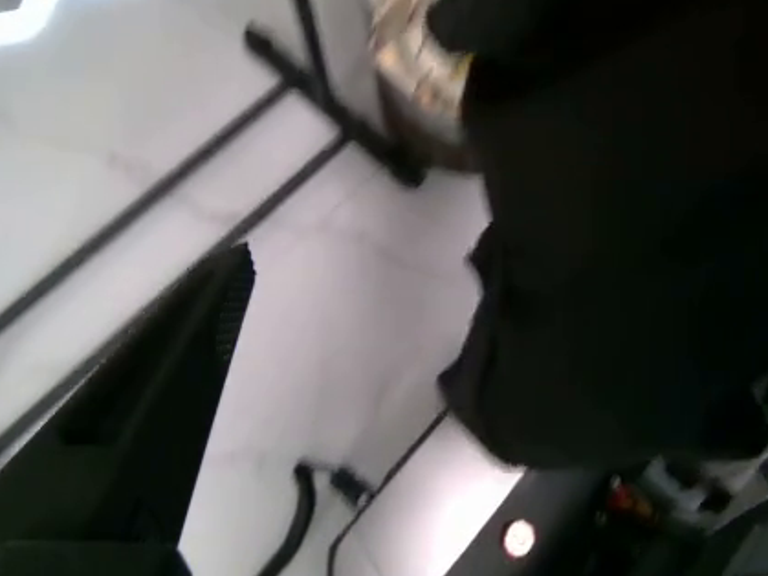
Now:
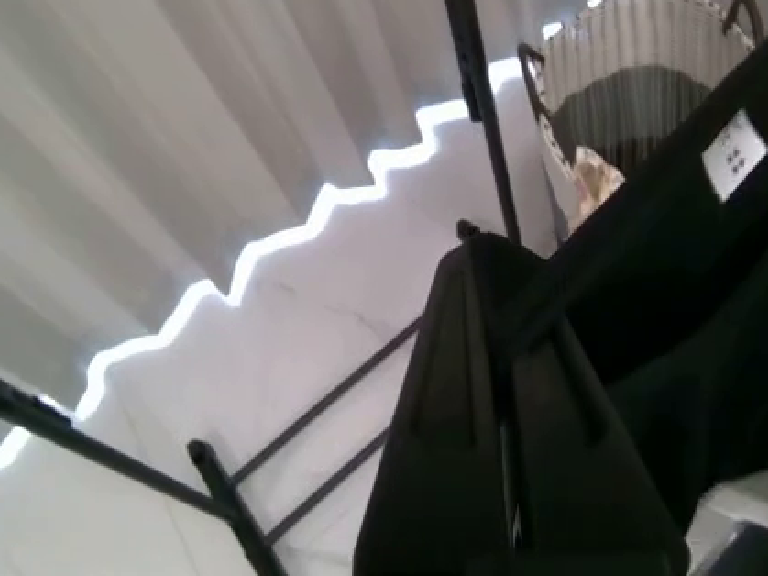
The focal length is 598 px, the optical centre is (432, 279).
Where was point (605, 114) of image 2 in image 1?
out of view
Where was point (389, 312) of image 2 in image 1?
[152, 150]
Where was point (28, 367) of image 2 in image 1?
out of view
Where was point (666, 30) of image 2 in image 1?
out of view
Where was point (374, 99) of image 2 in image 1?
out of view
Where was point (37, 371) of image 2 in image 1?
out of view
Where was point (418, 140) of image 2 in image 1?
out of view
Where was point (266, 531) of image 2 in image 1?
out of view
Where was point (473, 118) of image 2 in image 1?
out of view
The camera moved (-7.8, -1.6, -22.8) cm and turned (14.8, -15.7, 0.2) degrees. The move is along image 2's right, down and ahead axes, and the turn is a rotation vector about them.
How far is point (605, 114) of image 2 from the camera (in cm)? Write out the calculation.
Same point in image 1: out of view, so can't triangulate
Depth ≈ 115.5 cm
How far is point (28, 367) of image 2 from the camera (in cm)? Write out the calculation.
Same point in image 1: out of view, so can't triangulate
Depth ≈ 117.5 cm
